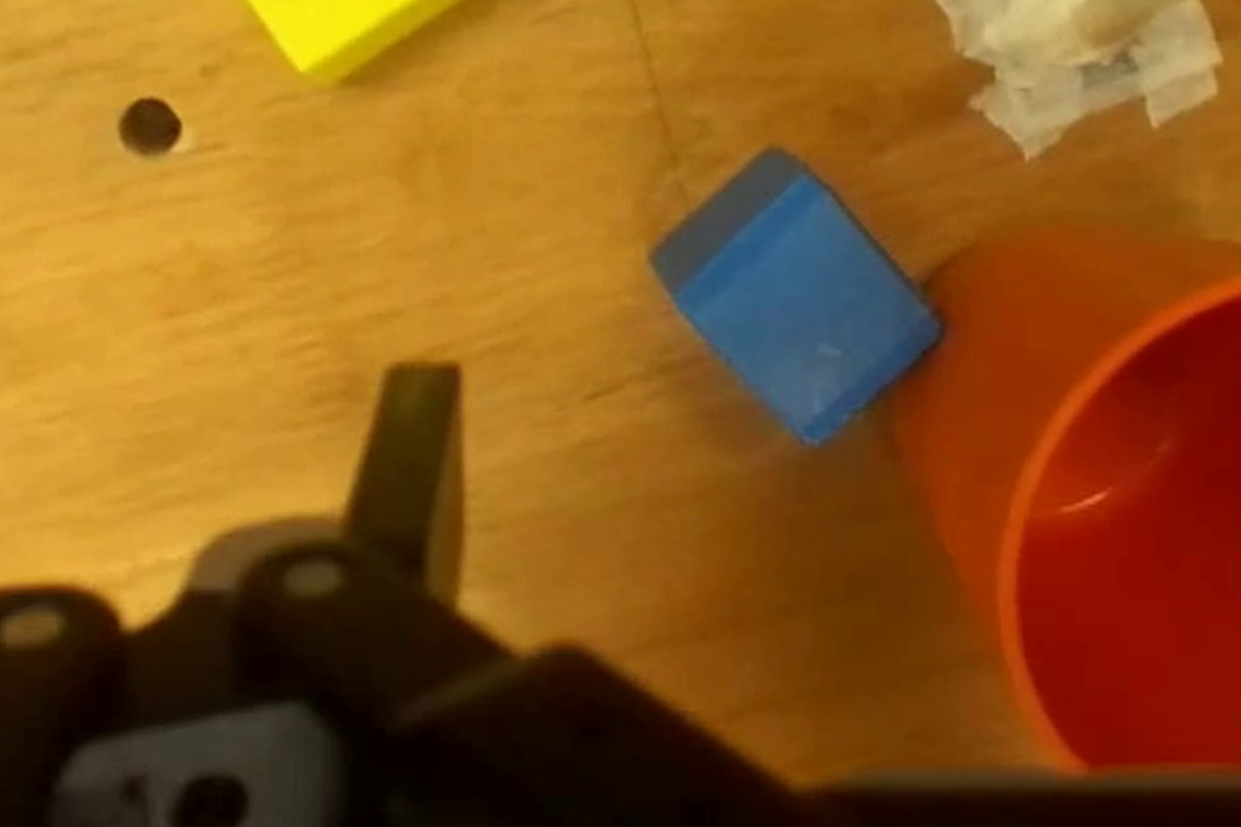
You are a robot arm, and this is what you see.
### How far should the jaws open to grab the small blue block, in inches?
1.5

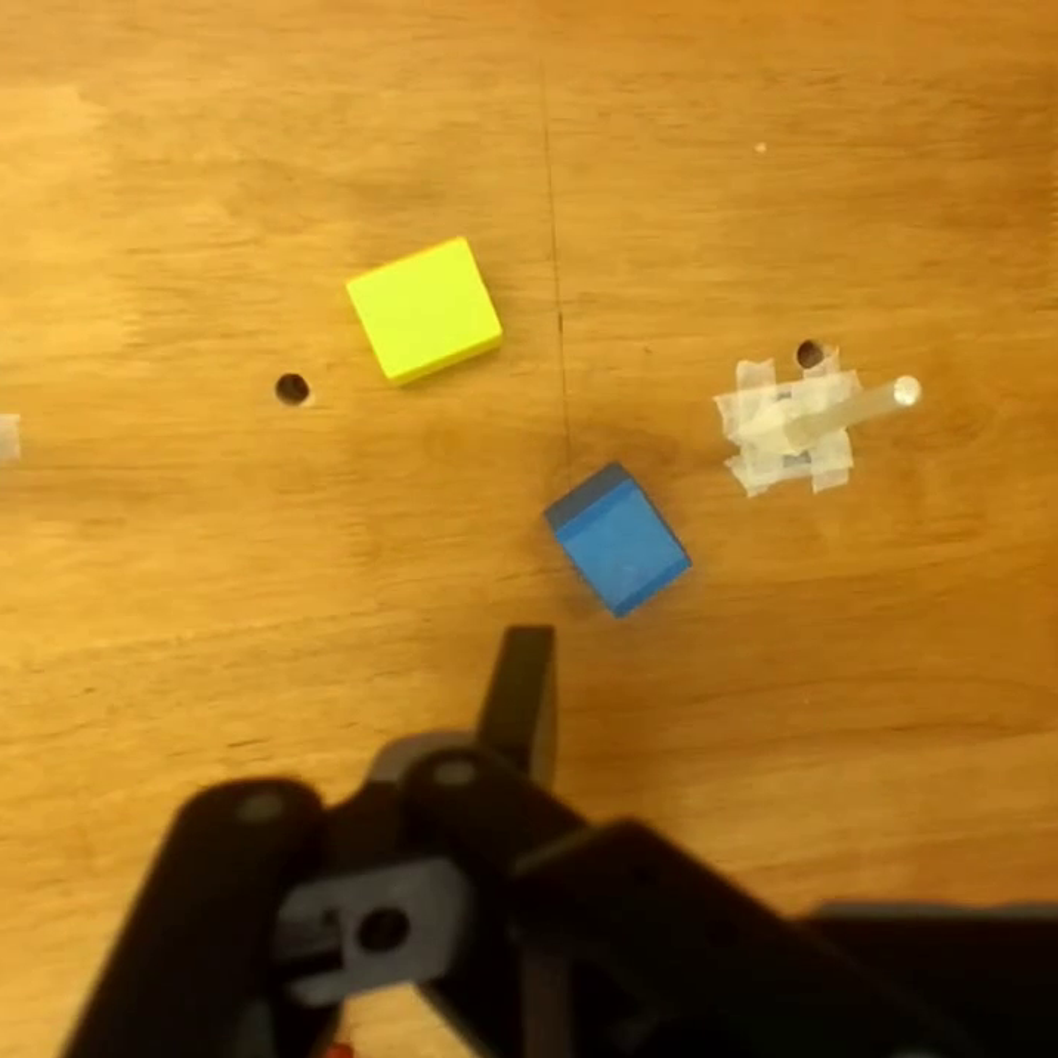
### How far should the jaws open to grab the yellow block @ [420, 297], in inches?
1.3

